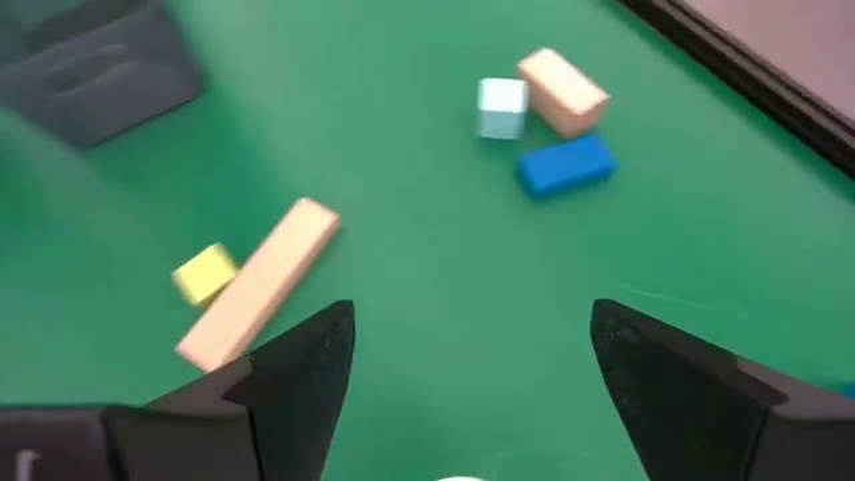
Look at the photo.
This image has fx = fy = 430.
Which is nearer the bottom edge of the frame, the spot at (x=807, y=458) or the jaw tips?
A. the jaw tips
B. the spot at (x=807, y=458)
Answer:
B
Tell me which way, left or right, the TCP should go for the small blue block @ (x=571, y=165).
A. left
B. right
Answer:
B
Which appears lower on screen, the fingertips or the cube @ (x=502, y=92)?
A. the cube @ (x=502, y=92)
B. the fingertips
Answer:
B
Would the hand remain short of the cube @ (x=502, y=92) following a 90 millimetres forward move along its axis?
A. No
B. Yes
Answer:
B
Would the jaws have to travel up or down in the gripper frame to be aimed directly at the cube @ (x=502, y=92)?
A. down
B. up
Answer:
B
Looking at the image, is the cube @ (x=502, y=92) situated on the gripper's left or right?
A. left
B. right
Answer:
B
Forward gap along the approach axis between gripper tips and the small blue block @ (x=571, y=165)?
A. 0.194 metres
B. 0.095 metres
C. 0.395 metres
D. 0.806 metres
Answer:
A
